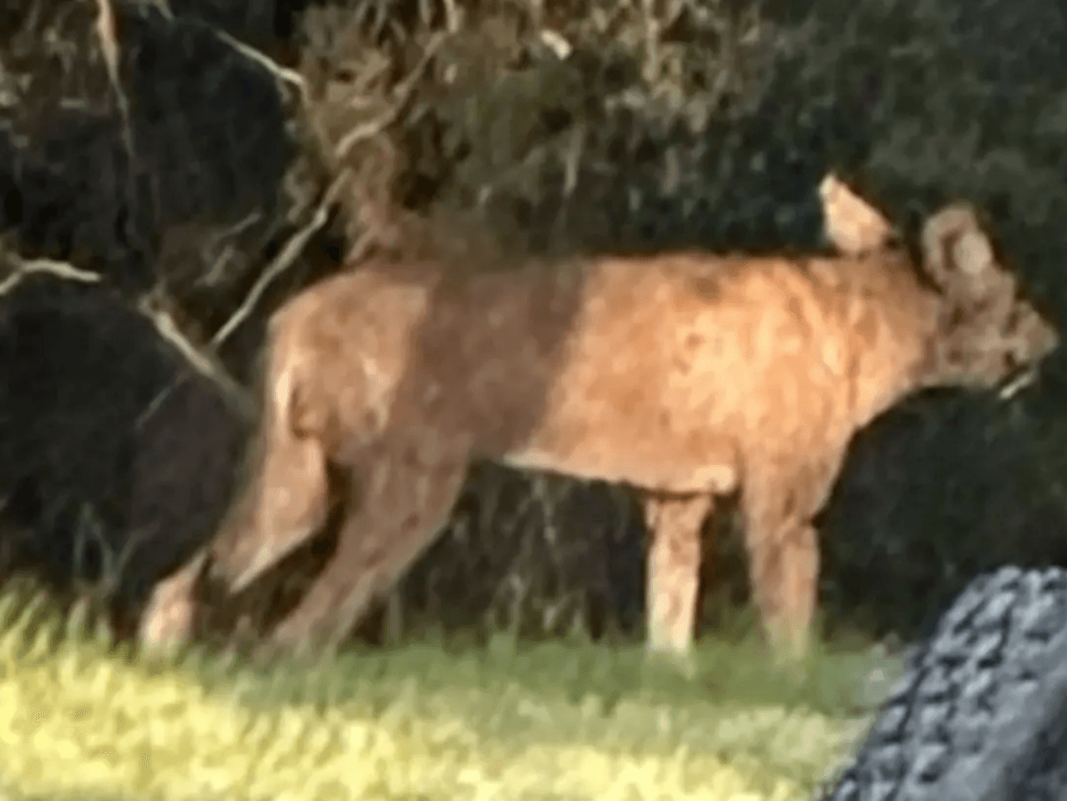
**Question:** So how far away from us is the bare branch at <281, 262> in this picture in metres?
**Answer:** 4.08 m

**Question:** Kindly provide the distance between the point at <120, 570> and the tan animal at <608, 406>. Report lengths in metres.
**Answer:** 0.83 m

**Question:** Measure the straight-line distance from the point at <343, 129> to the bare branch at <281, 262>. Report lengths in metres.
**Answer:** 0.24 m

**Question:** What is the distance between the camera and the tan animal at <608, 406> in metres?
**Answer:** 4.14 m

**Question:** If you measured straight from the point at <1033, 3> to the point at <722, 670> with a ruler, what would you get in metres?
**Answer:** 1.22 m

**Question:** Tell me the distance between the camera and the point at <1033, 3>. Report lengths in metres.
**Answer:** 4.19 m

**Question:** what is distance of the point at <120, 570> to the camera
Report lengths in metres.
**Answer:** 4.02 m

